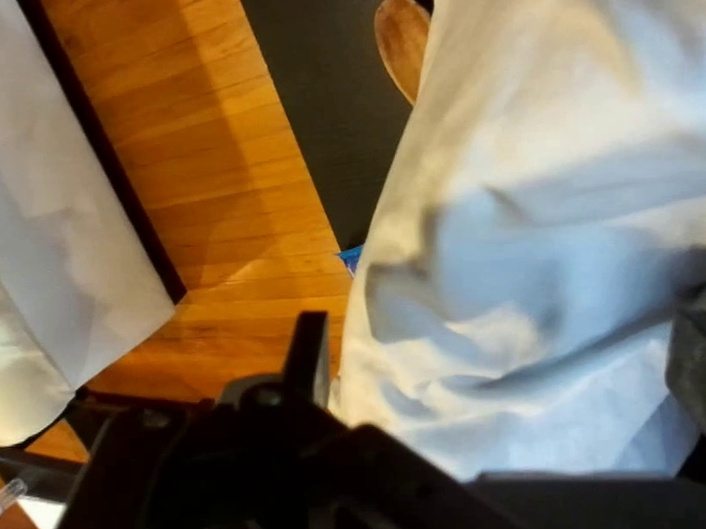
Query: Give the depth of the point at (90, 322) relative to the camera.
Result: Approximately 71.2 inches.
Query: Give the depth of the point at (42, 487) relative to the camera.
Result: Approximately 98.5 inches.
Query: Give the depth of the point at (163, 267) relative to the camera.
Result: Approximately 80.9 inches.
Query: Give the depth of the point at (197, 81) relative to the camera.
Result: Approximately 62.6 inches.
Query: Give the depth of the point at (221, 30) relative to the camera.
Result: Approximately 57.9 inches.
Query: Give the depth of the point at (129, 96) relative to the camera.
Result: Approximately 68.5 inches.
